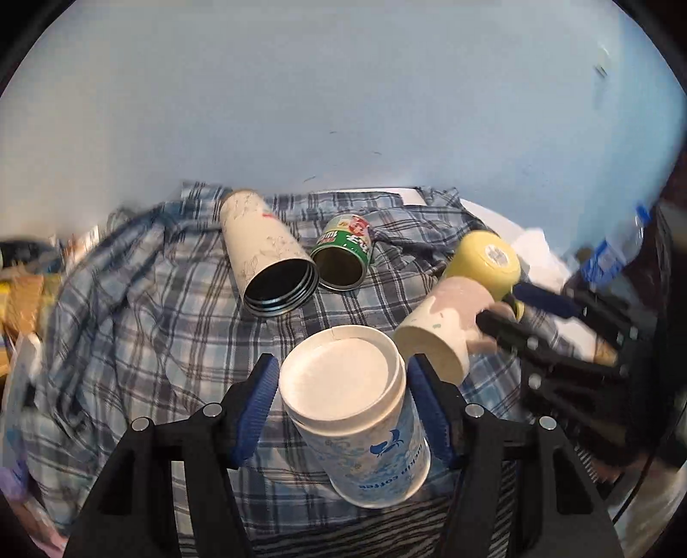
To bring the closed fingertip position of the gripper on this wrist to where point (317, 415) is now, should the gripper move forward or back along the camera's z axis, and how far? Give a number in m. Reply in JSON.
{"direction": "back", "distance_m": 0.027}

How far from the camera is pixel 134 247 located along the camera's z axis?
29.4 centimetres

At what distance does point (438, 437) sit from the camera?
0.238 feet

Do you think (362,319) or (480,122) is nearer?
(362,319)

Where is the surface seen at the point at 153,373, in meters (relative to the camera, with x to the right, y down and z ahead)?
(-0.211, 0.093, 0.227)

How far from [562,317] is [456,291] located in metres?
0.112

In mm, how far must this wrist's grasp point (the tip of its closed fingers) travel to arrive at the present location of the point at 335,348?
6

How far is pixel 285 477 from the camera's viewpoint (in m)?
0.182

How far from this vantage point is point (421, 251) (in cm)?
36.7

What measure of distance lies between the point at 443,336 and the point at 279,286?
191 mm

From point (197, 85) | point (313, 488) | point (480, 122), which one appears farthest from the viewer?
point (480, 122)

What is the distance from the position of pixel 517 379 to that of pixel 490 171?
48.3cm

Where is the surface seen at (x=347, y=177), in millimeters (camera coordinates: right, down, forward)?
(7, -204, 447)

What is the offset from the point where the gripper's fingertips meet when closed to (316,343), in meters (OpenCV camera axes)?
(-0.014, -0.007, 0.005)

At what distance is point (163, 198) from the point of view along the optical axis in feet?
1.151

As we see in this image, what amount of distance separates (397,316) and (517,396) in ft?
0.623

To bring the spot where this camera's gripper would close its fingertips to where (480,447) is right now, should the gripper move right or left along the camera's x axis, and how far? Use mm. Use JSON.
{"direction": "right", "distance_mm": 38}

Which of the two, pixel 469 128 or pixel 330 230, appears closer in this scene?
pixel 330 230

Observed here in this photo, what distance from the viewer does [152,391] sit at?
21.5 cm

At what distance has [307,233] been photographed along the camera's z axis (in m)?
0.377

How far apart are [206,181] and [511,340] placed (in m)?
0.449

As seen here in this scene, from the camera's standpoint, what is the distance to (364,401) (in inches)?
4.15

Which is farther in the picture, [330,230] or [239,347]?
[330,230]

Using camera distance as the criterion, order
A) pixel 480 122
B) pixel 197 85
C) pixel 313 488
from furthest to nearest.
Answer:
pixel 480 122, pixel 197 85, pixel 313 488

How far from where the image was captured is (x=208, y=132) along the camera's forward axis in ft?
0.987

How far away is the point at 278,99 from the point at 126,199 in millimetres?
302

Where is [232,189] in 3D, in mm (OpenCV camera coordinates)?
(-186, -168, 394)
